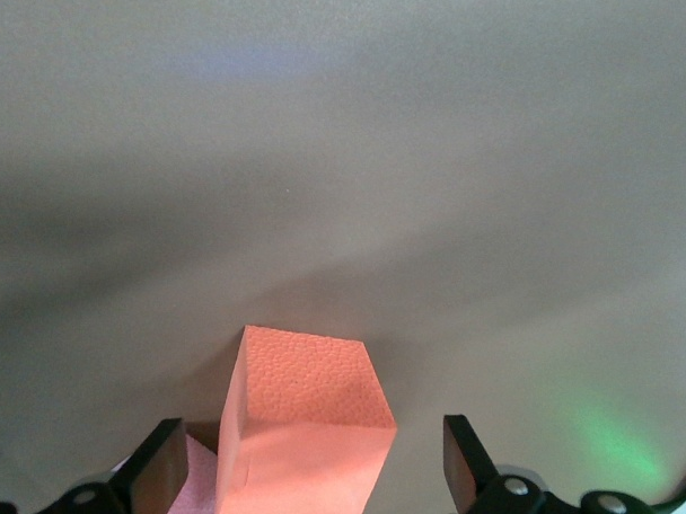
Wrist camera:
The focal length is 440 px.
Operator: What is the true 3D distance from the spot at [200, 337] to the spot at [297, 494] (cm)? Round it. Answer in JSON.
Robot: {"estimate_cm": 8}
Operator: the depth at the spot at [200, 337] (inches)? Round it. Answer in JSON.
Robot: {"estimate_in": 8}
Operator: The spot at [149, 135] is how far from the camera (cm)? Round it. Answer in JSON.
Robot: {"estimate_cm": 16}
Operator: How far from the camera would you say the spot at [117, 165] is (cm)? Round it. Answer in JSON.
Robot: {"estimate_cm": 16}
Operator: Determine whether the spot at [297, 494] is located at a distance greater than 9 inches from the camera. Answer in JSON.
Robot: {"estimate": false}
